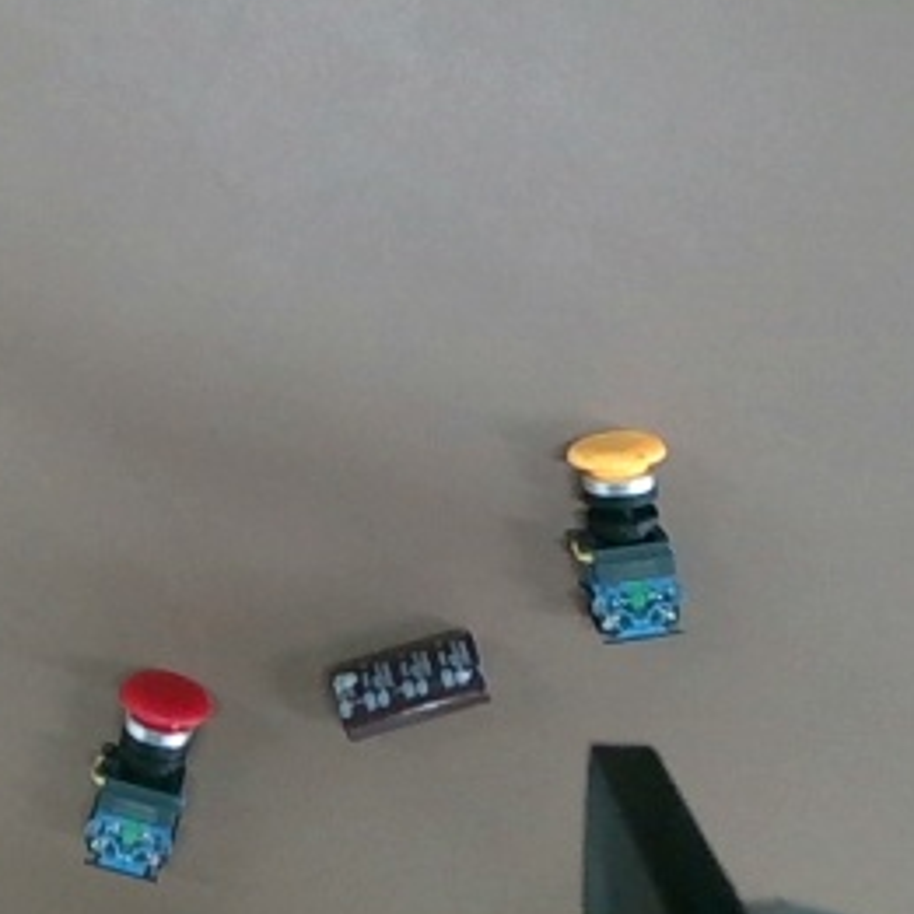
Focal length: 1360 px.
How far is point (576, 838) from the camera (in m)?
0.579
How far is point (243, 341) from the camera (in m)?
0.565
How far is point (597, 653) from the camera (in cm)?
57.2
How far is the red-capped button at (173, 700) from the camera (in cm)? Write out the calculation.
True size ≈ 3.7 cm
Edge pixels: (120, 700), (211, 700)
Apparent size = 211 − 120 = 91 px
Depth = focal length × true size / apparent size = 1360 × 3.7 / 91 = 55.3 cm
